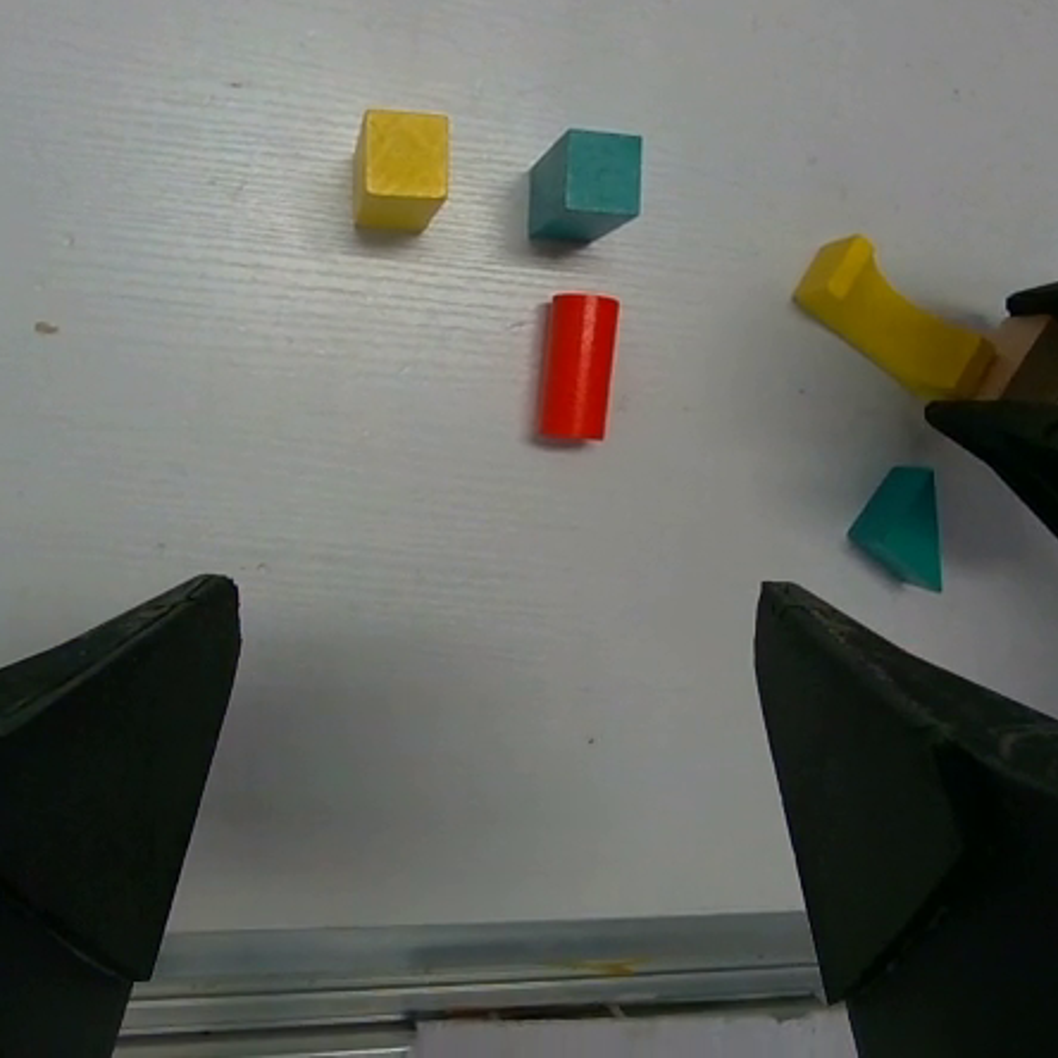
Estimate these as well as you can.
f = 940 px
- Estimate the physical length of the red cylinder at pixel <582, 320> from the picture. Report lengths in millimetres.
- Around 50 millimetres.
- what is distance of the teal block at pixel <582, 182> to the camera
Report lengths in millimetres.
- Around 290 millimetres.
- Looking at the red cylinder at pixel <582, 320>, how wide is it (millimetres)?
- Around 23 millimetres.
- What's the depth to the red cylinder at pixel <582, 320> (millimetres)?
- Around 323 millimetres.
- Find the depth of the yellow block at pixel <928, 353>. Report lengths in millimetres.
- Around 365 millimetres.
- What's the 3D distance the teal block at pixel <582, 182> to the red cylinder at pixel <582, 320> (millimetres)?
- Around 50 millimetres.
